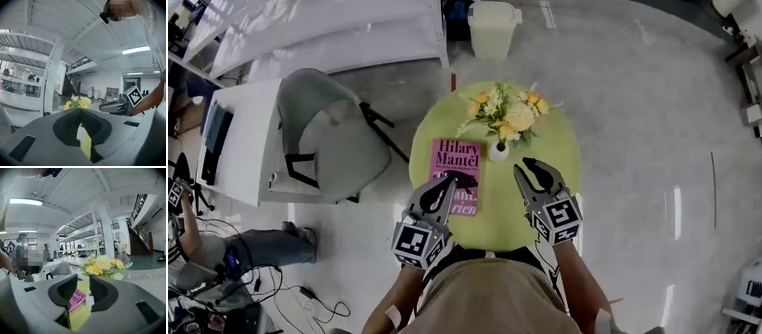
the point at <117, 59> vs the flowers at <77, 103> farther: The point at <117, 59>.
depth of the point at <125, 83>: 4.8 metres.
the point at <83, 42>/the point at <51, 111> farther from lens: The point at <83, 42>.
